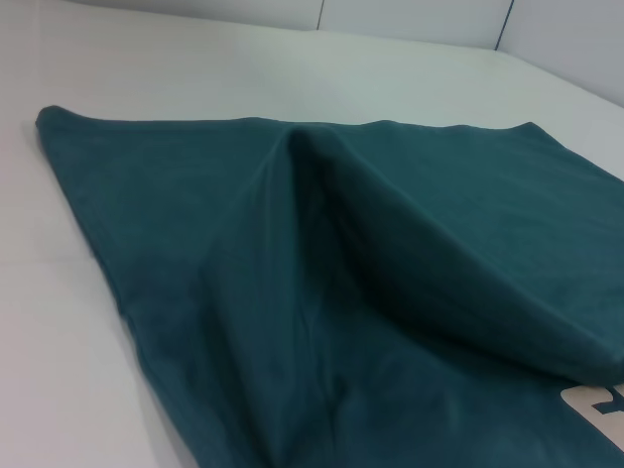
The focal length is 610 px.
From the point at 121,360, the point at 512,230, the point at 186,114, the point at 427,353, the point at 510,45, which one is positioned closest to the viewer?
the point at 121,360

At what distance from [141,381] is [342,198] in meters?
0.13

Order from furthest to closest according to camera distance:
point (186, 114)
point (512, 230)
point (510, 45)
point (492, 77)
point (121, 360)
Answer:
point (510, 45), point (492, 77), point (186, 114), point (512, 230), point (121, 360)

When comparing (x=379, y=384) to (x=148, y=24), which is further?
(x=148, y=24)

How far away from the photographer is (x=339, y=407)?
26.1 cm

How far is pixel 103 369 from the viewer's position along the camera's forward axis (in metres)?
0.26

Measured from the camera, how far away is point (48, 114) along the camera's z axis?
0.45 m

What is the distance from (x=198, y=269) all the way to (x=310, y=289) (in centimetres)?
6.1

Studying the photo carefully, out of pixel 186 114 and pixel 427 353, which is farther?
pixel 186 114

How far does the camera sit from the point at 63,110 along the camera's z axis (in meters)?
0.46

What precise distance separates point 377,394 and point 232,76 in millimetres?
468

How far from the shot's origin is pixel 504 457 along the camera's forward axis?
0.26 meters

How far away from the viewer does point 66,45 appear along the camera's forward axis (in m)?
0.62

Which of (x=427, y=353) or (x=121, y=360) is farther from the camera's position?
(x=427, y=353)

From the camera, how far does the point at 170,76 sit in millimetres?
611

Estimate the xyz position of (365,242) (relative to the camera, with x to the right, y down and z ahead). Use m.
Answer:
(0.027, 0.004, 0.311)

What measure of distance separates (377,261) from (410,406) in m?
0.08

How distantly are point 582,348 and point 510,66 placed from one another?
0.83m

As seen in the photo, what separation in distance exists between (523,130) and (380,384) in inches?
19.67

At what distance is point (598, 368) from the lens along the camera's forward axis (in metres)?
0.31

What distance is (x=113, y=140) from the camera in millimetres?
446

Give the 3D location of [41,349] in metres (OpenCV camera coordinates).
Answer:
(-0.115, 0.049, 0.263)

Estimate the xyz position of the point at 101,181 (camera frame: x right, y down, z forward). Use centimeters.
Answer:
(-13.4, -3.4, 39.4)
